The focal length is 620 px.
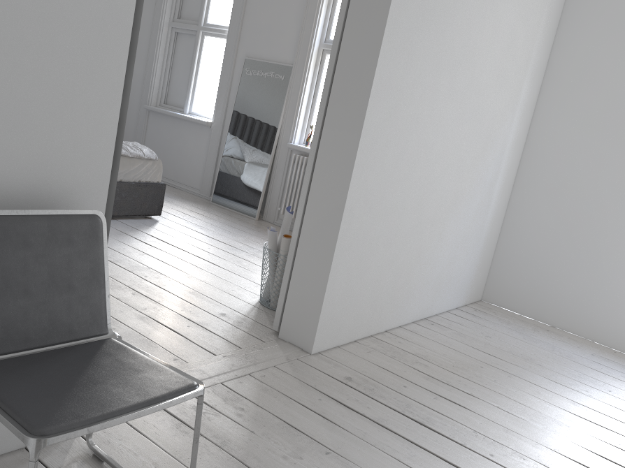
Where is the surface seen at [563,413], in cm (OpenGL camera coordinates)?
(125, -89, -310)

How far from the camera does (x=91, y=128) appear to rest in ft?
5.88

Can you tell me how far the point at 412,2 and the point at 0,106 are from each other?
6.61ft

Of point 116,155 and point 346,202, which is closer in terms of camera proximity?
point 116,155

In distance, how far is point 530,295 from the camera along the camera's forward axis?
4.74m

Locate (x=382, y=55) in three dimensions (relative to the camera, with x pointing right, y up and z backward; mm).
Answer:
(320, 823, -2863)

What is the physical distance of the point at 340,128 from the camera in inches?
118

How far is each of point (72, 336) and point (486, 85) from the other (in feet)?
9.92

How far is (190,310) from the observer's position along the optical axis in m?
3.38

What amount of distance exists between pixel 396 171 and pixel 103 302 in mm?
1905

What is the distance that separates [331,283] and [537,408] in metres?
1.20

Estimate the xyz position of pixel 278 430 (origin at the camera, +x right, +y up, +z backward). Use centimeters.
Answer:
(-13, -75, -235)

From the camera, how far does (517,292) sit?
480 cm

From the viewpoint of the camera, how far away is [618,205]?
436 cm

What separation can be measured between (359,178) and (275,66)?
136 inches

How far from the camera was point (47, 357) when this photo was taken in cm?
159

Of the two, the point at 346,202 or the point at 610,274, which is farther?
the point at 610,274

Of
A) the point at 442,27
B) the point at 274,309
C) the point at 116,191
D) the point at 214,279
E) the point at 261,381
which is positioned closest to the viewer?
the point at 261,381

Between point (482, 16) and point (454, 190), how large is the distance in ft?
3.43

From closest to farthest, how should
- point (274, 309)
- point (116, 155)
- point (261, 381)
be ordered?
point (116, 155) < point (261, 381) < point (274, 309)

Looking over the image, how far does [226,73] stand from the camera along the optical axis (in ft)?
21.4

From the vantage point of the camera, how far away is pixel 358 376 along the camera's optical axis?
300 cm

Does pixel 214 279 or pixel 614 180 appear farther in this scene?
pixel 614 180
